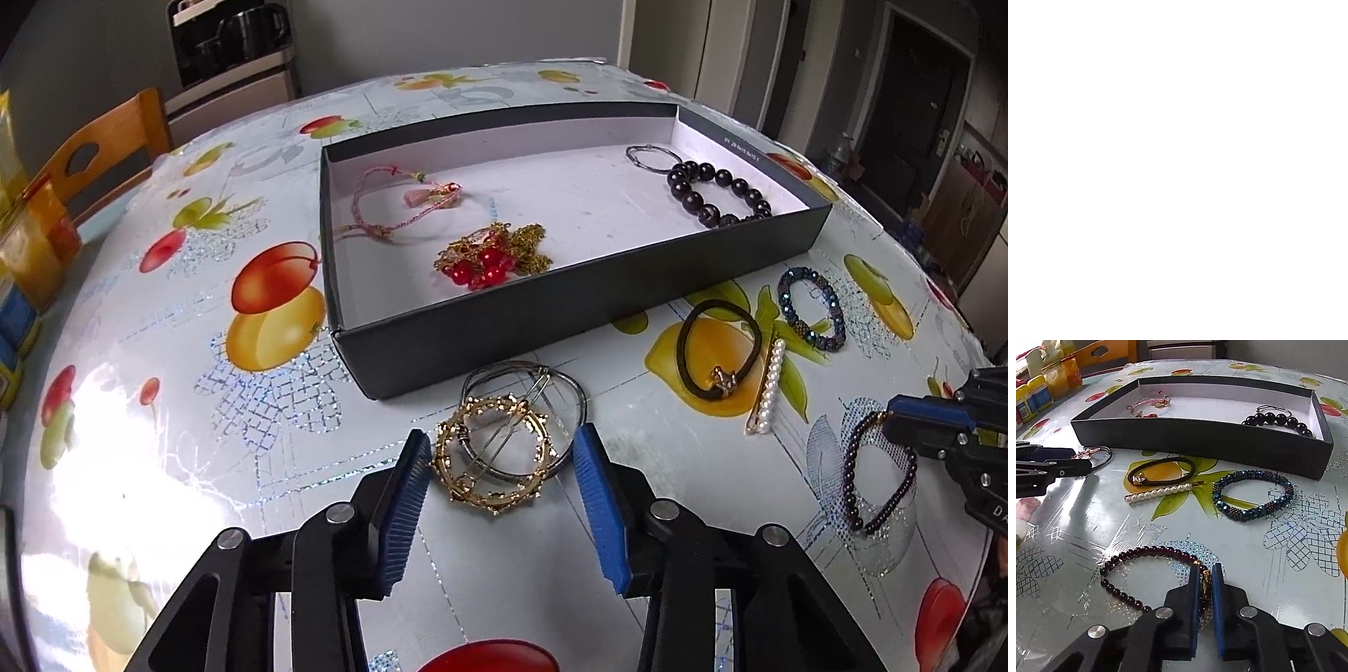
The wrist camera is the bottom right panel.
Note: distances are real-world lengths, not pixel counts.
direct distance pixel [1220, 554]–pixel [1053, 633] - 128 mm
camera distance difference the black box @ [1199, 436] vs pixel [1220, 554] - 55 mm
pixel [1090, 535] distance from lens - 161 mm
